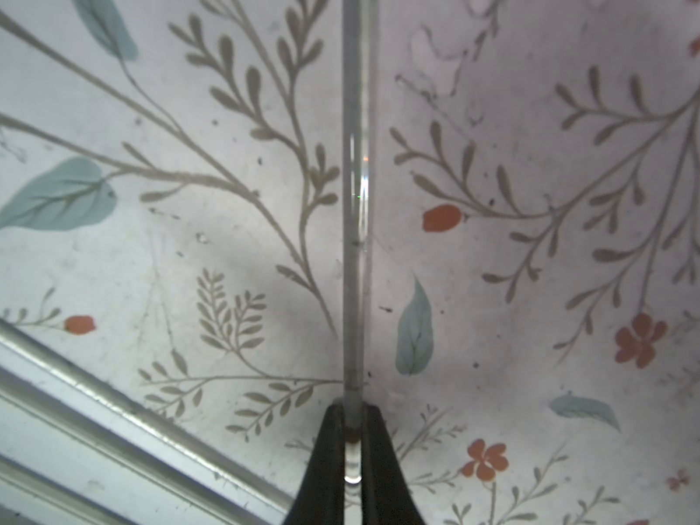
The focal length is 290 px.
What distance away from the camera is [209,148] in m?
0.071

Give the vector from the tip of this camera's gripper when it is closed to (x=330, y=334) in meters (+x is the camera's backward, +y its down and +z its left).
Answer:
(0.007, -0.028, 0.006)

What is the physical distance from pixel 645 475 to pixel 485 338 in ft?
0.303

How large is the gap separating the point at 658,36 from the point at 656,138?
22 millimetres

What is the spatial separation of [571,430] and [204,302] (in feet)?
0.423

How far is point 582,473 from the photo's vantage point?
0.364 feet

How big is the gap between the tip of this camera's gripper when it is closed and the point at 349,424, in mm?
3

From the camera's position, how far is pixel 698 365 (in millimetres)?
97

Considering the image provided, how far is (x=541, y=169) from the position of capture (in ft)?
0.248

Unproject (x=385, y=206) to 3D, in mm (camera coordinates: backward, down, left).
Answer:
(-77, -14, -9)

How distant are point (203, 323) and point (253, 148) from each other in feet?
0.159

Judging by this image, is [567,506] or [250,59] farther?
[567,506]

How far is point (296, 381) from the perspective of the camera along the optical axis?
0.093m

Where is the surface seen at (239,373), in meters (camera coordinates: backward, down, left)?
(-0.091, 0.032, 0.034)

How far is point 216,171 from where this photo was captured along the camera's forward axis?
7.3 cm

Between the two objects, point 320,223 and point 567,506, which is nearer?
point 320,223

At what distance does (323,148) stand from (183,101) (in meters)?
0.033

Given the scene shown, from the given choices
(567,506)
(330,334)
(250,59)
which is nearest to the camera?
(250,59)

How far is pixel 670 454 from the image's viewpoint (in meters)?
0.110

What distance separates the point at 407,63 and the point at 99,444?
0.458ft

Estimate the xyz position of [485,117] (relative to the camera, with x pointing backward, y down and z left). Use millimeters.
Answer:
(-71, -33, -33)

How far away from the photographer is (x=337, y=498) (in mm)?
65

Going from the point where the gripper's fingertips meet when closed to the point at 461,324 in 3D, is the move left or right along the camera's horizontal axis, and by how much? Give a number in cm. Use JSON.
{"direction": "right", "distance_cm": 3.4}

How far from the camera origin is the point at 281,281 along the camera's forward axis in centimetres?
8.2

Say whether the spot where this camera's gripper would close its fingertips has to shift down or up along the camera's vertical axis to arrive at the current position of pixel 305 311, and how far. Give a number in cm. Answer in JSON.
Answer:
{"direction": "up", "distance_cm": 3.5}

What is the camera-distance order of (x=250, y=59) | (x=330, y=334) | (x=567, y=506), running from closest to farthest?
(x=250, y=59)
(x=330, y=334)
(x=567, y=506)
